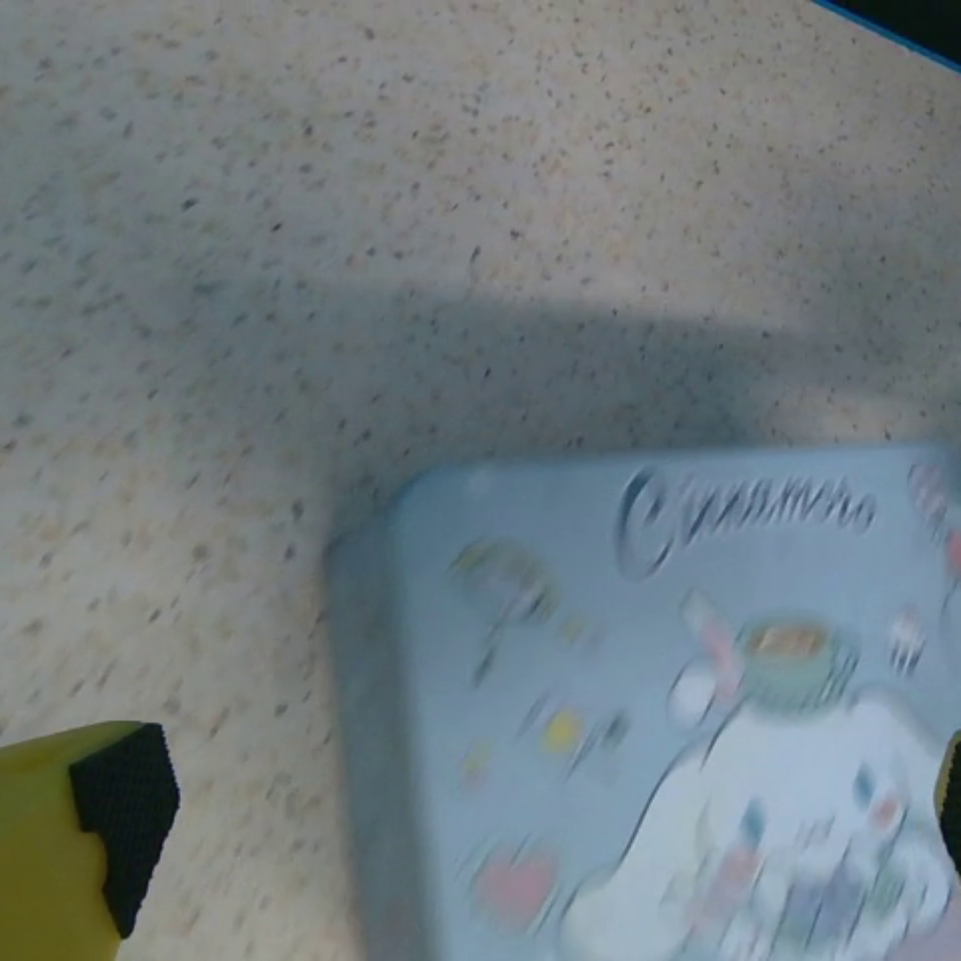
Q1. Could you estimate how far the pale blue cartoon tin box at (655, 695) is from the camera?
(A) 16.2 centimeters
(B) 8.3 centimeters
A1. A

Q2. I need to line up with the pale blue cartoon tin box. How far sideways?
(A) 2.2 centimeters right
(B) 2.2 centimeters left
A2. A

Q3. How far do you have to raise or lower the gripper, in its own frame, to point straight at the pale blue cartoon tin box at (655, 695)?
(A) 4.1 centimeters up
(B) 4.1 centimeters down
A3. B

